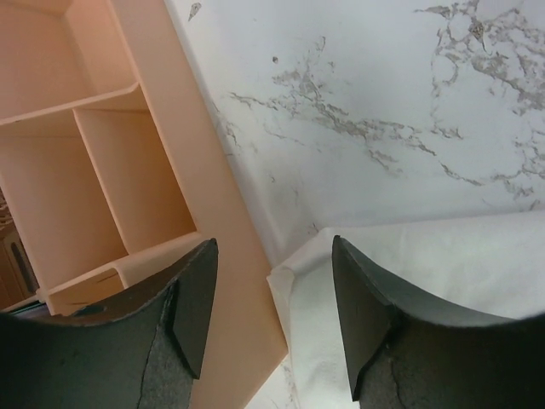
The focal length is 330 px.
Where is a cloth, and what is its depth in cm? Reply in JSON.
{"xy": [481, 263], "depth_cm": 14.3}
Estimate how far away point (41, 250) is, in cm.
15.3
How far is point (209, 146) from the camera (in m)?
0.19
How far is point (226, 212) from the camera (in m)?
0.18
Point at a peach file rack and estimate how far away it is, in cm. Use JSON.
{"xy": [116, 176], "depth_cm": 16.5}
